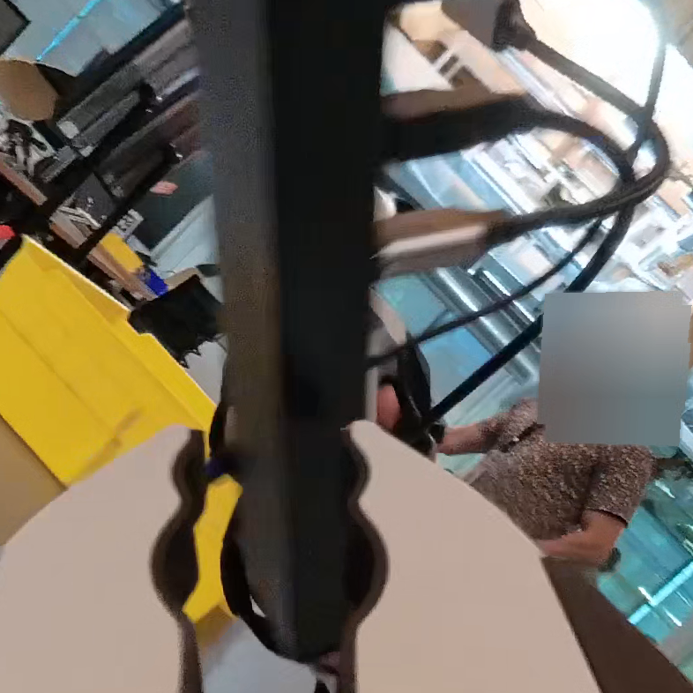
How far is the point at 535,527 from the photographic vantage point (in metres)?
2.145

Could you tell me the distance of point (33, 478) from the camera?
443mm

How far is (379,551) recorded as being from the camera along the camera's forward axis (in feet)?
0.310

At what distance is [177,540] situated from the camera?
0.318ft

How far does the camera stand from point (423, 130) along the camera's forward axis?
0.585 feet

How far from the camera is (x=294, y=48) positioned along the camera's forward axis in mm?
108
